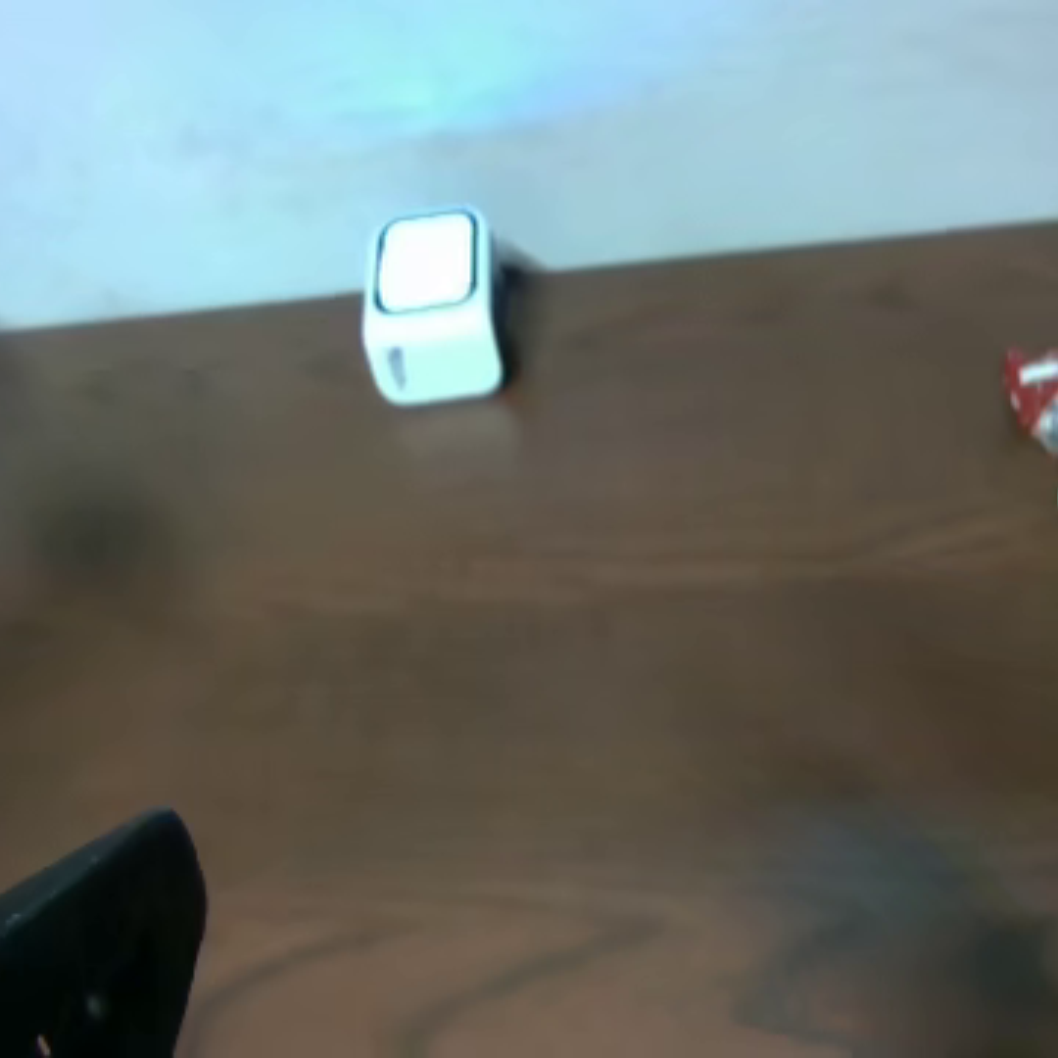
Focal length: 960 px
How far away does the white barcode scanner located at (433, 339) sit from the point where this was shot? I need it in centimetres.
Depth: 62.3 cm.
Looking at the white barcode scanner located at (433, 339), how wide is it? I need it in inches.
That'd be about 3.5 in.
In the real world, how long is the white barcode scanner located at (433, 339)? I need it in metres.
It's 0.135 m long.
